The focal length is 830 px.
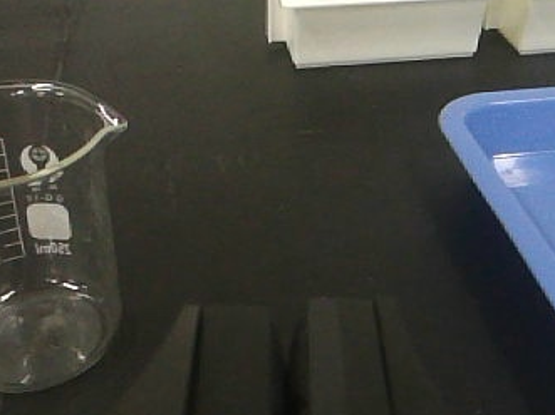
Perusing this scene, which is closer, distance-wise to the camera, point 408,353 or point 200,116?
point 408,353

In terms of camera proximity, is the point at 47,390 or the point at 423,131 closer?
the point at 47,390

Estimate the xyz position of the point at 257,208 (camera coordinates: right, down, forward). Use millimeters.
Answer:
(-10, 1, 421)

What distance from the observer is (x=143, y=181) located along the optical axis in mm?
444

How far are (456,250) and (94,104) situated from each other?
18.2 centimetres

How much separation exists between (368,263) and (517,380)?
0.09 m

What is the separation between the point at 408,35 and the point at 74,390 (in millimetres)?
338

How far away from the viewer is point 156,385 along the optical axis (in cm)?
9.2

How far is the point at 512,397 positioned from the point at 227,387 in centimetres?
24.7

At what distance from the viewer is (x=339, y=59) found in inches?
21.97

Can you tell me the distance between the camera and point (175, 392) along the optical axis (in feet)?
0.30

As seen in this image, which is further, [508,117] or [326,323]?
[508,117]

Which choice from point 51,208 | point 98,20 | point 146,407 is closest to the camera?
point 146,407

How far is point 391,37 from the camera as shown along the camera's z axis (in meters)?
0.55

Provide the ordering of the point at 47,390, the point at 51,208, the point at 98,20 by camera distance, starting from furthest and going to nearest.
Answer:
1. the point at 98,20
2. the point at 47,390
3. the point at 51,208

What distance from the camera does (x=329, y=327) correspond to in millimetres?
101

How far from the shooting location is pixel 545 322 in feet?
1.14

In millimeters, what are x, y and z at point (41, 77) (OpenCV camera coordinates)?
(-158, -87, 553)

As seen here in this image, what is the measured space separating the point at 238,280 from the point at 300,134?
0.14m

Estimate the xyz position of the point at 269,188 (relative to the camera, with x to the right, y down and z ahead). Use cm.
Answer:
(-0.4, -1.0, 43.6)

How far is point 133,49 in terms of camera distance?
59.1cm

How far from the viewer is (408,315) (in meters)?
0.35

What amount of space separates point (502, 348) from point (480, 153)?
0.349ft
